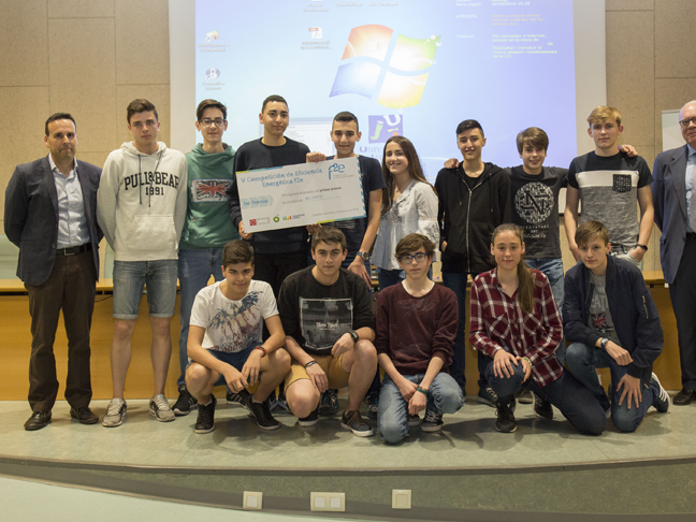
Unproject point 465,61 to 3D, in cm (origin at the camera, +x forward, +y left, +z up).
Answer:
(465, -103, 174)

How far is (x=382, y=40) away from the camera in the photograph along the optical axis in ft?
15.4

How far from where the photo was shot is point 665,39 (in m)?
4.82

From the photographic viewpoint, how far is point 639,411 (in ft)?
8.13

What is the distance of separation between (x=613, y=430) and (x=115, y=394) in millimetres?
2518

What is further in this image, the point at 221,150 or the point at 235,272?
the point at 221,150

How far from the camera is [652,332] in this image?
8.15 feet

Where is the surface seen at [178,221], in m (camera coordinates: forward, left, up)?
(2.97, 0.91, 0.21)

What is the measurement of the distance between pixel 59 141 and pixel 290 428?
6.05 feet

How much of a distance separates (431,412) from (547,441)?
21.1 inches

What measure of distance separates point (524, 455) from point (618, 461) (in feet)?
1.16

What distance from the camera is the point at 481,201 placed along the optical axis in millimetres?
2953

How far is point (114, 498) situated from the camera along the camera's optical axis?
2.19 m

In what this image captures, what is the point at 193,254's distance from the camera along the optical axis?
303 cm

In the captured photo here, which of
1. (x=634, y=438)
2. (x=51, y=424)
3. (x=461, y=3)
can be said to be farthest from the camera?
(x=461, y=3)

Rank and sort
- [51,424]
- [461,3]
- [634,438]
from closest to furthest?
[634,438] → [51,424] → [461,3]

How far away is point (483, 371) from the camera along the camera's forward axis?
2725 millimetres

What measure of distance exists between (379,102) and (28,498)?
3.74 m

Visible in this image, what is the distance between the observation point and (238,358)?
8.89 ft

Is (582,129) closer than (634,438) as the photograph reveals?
No

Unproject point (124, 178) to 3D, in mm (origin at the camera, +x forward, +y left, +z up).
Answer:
(2887, 1161, 428)

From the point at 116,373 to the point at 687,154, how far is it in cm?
335

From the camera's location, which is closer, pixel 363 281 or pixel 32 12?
pixel 363 281
